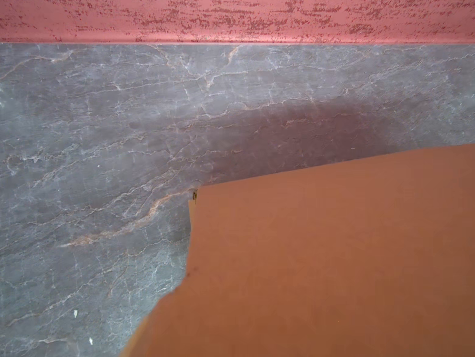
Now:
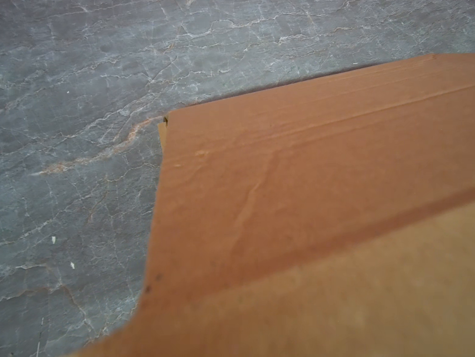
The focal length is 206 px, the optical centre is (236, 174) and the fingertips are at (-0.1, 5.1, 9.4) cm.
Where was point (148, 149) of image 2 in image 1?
[166, 225]
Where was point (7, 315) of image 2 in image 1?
out of view
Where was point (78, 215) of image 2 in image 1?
[99, 289]
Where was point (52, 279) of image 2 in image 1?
[71, 355]
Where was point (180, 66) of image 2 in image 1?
[198, 145]
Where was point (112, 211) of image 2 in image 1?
[131, 286]
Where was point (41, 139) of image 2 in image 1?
[72, 211]
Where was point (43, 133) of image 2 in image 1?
[74, 205]
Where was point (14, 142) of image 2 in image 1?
[47, 213]
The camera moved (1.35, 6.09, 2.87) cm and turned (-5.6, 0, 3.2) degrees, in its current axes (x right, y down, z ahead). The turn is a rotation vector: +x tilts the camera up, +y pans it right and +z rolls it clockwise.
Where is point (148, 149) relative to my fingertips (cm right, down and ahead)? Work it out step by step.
Same point in image 1: (166, 225)
Lens distortion: small, but non-square pixels can throw off triangulation
Estimated depth ~ 21.7 cm
Right of the camera = (x - centre x) * depth / focal length = (148 - 236) * 21.7 / 206 = -9.3 cm
Down from the camera = (y - centre y) * depth / focal length = (149 - 174) * 21.7 / 206 = -2.6 cm
Offset = (right, down, depth) - fingertips = (-9.3, -2.6, 21.7) - (-0.1, 5.1, 9.4) = (-9.2, -7.7, 12.3) cm
Between the fingers? no
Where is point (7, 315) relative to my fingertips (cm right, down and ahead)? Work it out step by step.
Same point in image 1: out of view, so can't triangulate
Estimated depth ~ 16.6 cm
Right of the camera ~ -18.6 cm
Down from the camera ~ 10.7 cm
Offset = (right, down, depth) - fingertips = (-18.6, 10.7, 16.6) - (-0.1, 5.1, 9.4) = (-18.5, 5.6, 7.2) cm
Between the fingers? no
